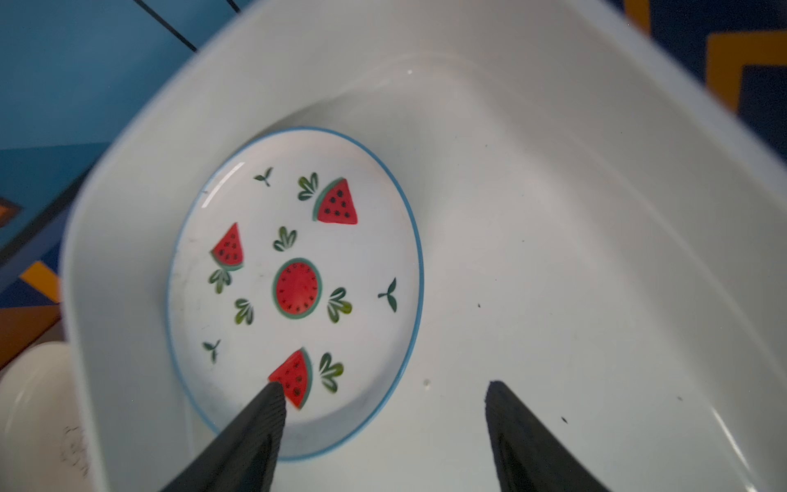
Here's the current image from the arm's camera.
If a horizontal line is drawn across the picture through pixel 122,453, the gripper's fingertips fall above it.
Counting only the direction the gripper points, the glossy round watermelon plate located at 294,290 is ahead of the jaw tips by 9.9 centimetres.
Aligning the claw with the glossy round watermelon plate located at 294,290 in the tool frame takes 6.2 centimetres left and 3.2 centimetres down.
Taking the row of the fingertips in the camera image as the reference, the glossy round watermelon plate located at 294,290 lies above it.
